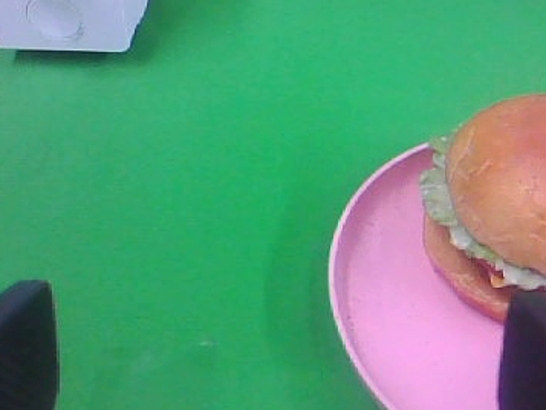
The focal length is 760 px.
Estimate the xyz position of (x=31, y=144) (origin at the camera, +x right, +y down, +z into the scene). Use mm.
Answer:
(-148, -37, 472)

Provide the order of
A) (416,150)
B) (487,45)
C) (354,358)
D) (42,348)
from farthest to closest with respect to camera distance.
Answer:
(487,45)
(416,150)
(354,358)
(42,348)

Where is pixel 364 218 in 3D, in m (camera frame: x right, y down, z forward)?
(0.051, 0.007, 0.422)

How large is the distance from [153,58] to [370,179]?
19.0 centimetres

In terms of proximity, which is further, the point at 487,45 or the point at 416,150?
the point at 487,45

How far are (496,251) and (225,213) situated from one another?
156mm

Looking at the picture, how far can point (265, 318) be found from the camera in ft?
1.300

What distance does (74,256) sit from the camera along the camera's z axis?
0.420 m

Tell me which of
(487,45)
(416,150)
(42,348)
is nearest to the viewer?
(42,348)

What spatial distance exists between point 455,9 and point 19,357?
0.513 m

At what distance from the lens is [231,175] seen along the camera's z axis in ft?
1.496

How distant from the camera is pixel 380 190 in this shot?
429 millimetres

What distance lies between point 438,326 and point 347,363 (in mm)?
49

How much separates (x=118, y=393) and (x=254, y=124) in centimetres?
18.8

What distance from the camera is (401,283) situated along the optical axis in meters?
0.404

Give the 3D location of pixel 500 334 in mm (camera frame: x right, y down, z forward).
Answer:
(113, 64, 387)

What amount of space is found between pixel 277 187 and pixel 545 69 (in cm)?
21.2

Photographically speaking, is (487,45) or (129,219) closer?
(129,219)

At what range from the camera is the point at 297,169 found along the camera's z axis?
46.0 centimetres

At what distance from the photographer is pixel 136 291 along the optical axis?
0.407 metres

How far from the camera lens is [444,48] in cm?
53.0

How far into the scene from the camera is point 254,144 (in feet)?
1.548

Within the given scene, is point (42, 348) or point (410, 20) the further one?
point (410, 20)
